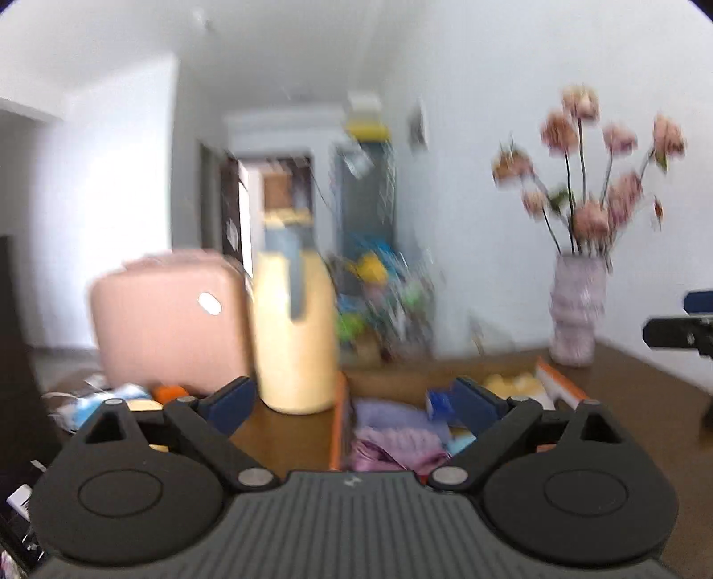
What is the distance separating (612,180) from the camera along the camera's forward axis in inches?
25.20

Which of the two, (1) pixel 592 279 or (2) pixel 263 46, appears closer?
(1) pixel 592 279

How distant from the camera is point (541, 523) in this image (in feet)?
0.129

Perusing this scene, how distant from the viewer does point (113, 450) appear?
0.179 ft

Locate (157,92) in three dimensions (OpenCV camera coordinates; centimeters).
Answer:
(-172.2, -179.4, 212.6)

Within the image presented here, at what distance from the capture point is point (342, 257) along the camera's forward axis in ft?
10.382

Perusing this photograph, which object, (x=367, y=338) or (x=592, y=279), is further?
(x=367, y=338)

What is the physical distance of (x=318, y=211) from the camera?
462.6 cm

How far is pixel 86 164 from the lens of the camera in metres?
2.142

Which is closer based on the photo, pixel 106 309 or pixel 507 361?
pixel 106 309

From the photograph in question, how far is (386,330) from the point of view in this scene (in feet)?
8.146

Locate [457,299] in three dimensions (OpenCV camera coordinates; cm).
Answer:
(58.3, 1.5, 181.8)

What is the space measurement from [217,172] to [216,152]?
263 mm

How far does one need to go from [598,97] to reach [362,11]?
2069 mm

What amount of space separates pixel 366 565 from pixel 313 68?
11.953ft

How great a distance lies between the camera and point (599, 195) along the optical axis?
705 mm

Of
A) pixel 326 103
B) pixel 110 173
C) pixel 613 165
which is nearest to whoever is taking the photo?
pixel 613 165

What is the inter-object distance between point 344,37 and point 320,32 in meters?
0.222

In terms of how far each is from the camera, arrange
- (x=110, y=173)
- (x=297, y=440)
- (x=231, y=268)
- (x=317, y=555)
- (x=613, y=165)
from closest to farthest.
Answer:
(x=317, y=555)
(x=297, y=440)
(x=231, y=268)
(x=613, y=165)
(x=110, y=173)

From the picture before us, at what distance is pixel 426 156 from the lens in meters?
2.132

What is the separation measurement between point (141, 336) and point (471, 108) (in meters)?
1.654

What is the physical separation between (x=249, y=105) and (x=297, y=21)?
1.950 meters

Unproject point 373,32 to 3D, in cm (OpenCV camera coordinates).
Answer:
(15.3, -209.8, 201.9)
